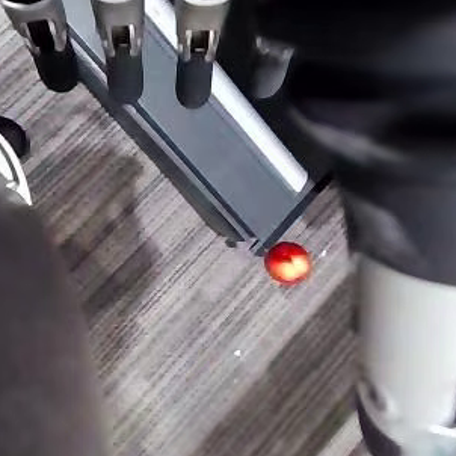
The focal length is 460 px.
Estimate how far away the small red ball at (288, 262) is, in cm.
63.4
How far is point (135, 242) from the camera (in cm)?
62.4
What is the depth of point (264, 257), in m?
0.638
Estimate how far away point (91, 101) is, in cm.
59.8
